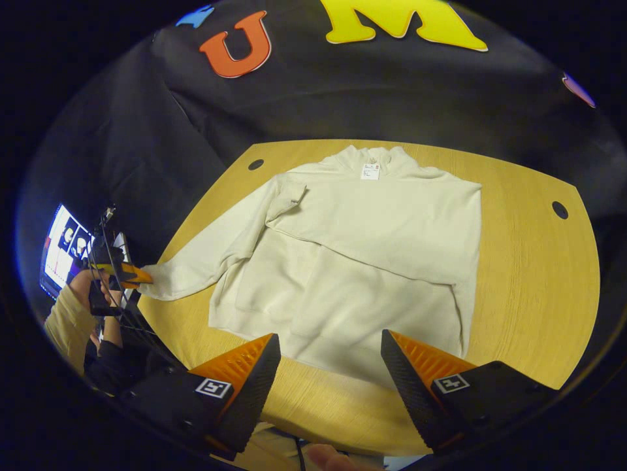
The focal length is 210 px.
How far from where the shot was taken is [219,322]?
319 millimetres

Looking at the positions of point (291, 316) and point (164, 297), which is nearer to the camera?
point (291, 316)

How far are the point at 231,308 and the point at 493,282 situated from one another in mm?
442

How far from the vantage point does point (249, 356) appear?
10.3 cm

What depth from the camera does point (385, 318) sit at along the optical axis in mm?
250

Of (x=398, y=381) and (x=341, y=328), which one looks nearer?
(x=398, y=381)

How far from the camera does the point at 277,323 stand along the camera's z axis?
0.29m

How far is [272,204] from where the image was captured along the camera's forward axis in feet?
1.43

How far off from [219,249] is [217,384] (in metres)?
0.42

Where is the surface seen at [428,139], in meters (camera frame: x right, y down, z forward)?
(0.304, -0.302, 0.451)

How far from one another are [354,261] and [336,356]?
0.548 ft

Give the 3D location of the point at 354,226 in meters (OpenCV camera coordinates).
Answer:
(0.073, -0.018, 0.364)

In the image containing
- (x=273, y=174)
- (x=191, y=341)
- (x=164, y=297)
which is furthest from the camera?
(x=273, y=174)

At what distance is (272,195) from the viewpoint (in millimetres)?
459

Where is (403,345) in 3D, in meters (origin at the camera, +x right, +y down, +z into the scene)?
(0.057, 0.080, 0.109)

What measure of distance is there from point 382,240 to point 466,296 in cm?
16.9

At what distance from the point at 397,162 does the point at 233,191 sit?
0.45m

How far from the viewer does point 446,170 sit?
15.42 inches

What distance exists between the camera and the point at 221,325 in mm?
315

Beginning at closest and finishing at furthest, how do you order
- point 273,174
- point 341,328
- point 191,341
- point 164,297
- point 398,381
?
point 398,381
point 341,328
point 191,341
point 164,297
point 273,174

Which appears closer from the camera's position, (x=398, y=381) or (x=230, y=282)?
(x=398, y=381)

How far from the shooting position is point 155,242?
99.9cm

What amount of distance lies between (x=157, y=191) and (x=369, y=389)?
1.15m
